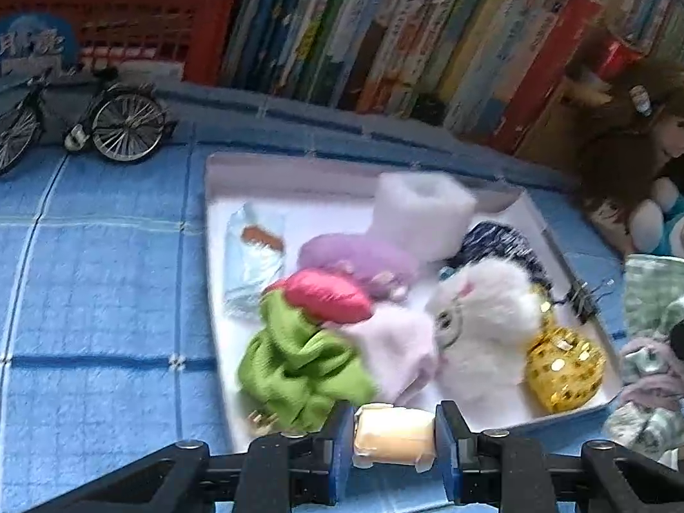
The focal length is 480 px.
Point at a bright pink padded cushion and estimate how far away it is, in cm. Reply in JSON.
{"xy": [327, 296], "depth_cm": 23.9}
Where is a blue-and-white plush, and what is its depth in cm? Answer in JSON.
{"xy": [667, 226], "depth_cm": 52.0}
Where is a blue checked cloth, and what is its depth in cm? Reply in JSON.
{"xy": [48, 334], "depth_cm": 22.7}
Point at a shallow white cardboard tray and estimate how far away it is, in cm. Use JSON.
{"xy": [320, 197], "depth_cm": 38.4}
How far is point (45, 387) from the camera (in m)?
0.21
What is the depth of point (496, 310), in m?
0.29
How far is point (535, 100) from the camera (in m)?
0.53
